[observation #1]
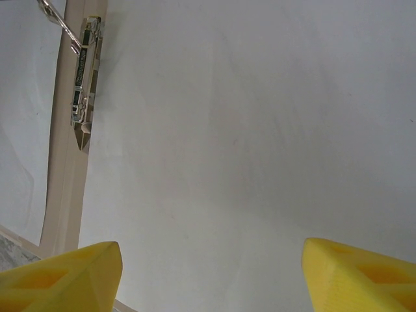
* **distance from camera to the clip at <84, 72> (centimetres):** 18.4
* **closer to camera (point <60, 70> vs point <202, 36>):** point <202, 36>
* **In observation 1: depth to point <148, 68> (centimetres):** 17.2
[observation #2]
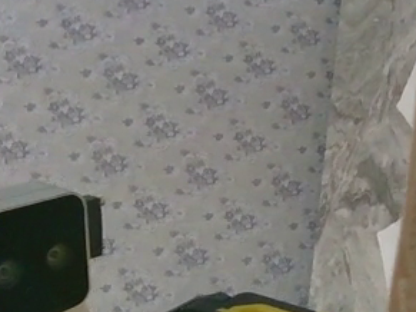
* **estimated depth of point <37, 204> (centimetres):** 18.0
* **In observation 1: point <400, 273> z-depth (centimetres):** 6.7
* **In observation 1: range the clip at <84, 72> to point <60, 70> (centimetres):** 5.1
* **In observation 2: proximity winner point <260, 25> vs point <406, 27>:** point <406, 27>
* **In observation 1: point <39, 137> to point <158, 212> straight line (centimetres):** 14.8
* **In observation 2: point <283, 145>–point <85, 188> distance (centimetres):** 29.1
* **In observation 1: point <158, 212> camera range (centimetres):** 16.8
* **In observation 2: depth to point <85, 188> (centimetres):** 77.8
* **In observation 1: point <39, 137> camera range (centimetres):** 23.1
